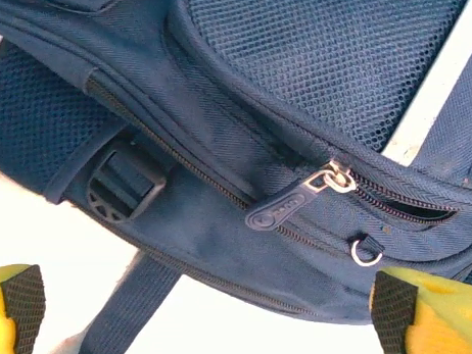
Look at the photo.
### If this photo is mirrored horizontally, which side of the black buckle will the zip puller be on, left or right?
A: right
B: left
B

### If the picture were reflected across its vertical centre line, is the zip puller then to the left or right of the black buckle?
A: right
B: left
B

